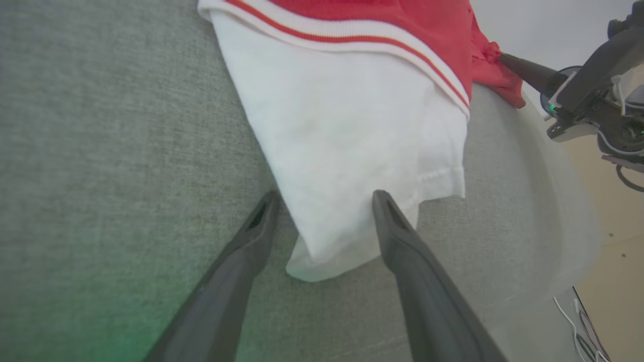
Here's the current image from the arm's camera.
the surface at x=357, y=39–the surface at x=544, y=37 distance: 91.2 cm
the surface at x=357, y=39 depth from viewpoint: 11.7 cm
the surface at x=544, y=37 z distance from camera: 66.2 cm
